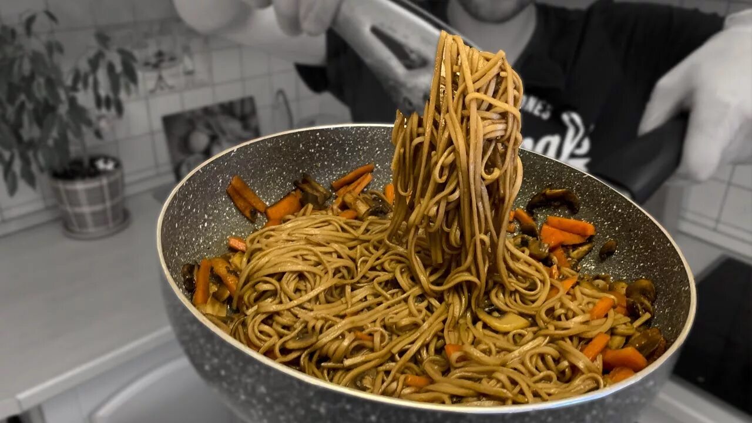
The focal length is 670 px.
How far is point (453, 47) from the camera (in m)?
0.470
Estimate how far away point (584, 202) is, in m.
0.561
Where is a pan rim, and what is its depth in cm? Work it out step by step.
Pixel: (408, 402)
Opposite edges: (160, 259), (675, 353)
Apparent span = √((675 − 160)² + (353 − 259)²) = 524 px
True span ≈ 26.9 cm
Distance from the camera = focal length × true span / apparent span = 670 × 26.9 / 524 = 34.4 cm
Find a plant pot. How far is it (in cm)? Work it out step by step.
Pixel: (91, 202)
Opposite edges: (60, 214), (123, 191)
Apparent span = √((123 − 60)² + (214 − 191)²) = 67 px
True span ≈ 10.7 cm
Distance from the camera = focal length × true span / apparent span = 670 × 10.7 / 67 = 107.0 cm
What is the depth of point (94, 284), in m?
0.991
